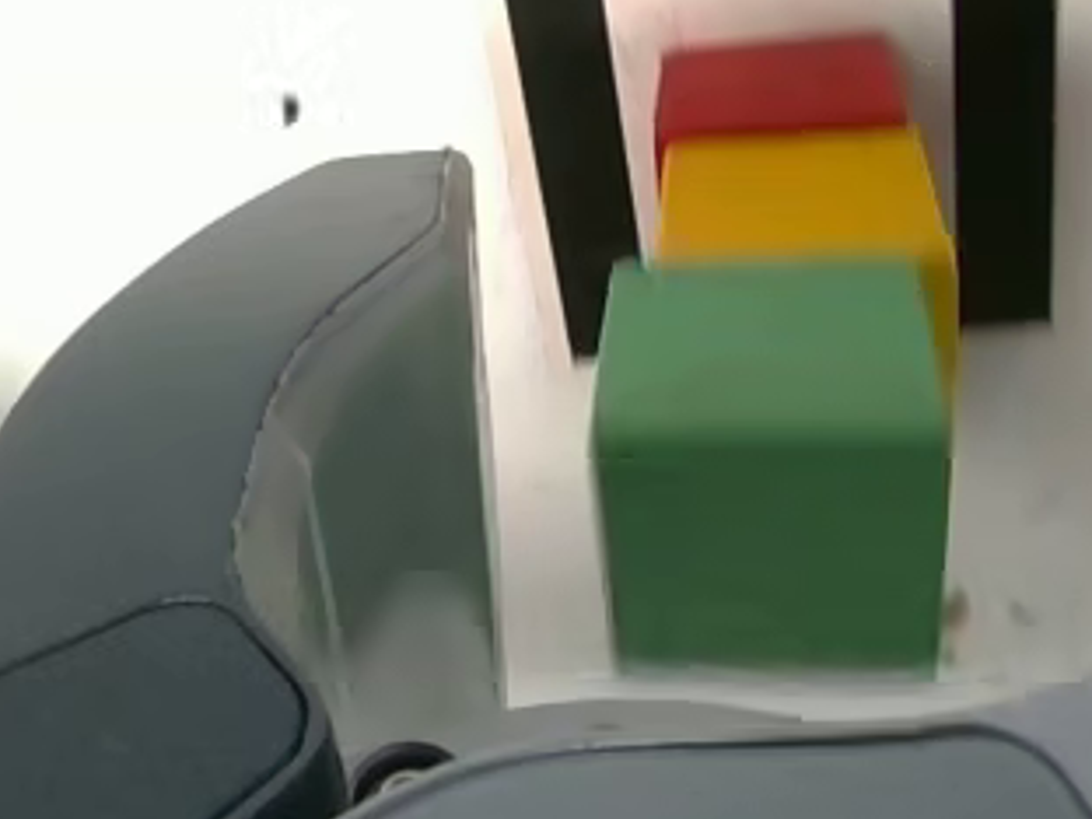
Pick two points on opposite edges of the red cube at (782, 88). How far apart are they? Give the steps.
Real size ≈ 4.2 cm
Edges: (655, 112), (896, 68)
Size in the image = √((896 - 655)² + (112 - 68)²) = 245 px
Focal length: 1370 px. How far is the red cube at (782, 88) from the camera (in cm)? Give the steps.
Depth = focal length × real size / size in the image = 1370 × 4.2 / 245 = 23.5 cm
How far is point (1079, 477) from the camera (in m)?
0.291
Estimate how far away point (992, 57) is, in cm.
24.8
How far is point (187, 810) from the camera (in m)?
0.065
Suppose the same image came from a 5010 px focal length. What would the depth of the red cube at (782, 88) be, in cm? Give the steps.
Depth = focal length × real size / size in the image = 5010 × 4.2 / 245 = 85.9 cm
